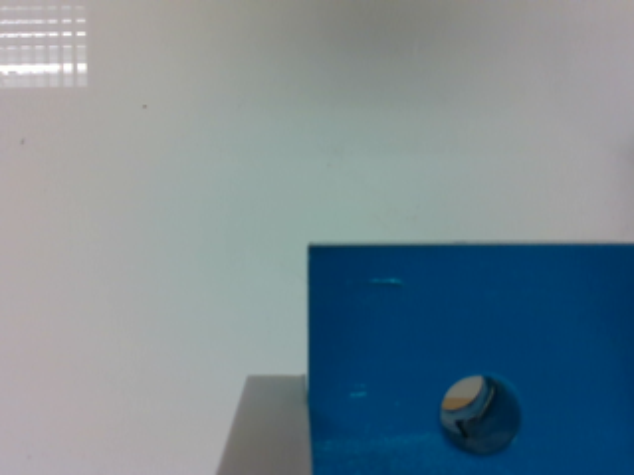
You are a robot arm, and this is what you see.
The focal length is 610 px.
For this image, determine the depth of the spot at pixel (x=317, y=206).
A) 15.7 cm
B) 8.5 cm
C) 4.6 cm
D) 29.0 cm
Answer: D
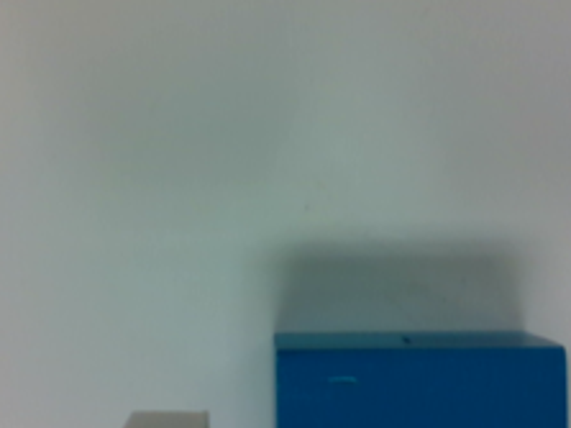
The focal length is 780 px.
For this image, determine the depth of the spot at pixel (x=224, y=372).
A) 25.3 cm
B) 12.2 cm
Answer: A
